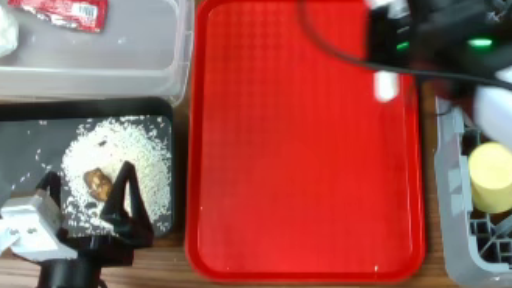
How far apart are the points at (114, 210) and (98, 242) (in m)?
0.032
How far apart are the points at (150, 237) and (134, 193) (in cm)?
4.8
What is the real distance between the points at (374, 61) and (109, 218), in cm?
30.6
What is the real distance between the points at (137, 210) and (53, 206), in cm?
10.6
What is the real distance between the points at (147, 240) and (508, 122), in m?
0.370
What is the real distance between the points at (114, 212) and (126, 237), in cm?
4.0
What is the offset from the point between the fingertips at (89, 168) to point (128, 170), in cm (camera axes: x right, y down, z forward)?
4.7, 0.1, -2.6
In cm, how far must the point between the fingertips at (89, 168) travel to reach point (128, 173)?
5.5
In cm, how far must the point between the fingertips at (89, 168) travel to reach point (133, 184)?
5.8
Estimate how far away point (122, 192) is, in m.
0.698
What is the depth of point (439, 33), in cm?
60.1
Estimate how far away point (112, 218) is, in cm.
67.5
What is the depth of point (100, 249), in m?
0.676
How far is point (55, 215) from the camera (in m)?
0.766
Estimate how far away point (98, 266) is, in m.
0.702
